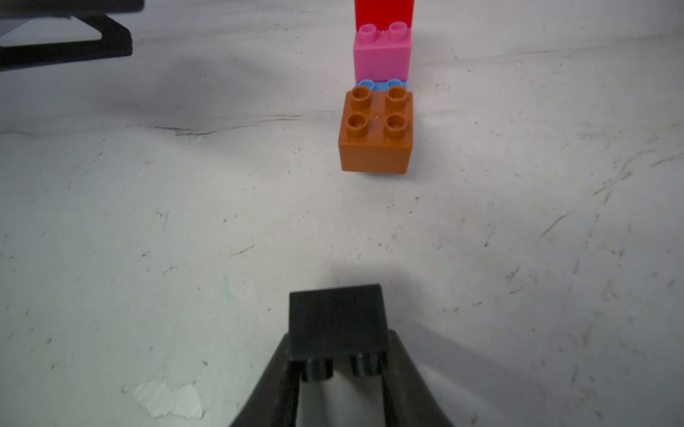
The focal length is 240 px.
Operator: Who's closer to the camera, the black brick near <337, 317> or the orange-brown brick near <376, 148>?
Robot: black brick
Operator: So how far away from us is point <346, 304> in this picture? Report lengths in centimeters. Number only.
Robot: 8.2
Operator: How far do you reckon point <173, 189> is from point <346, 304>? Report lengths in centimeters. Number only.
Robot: 13.5
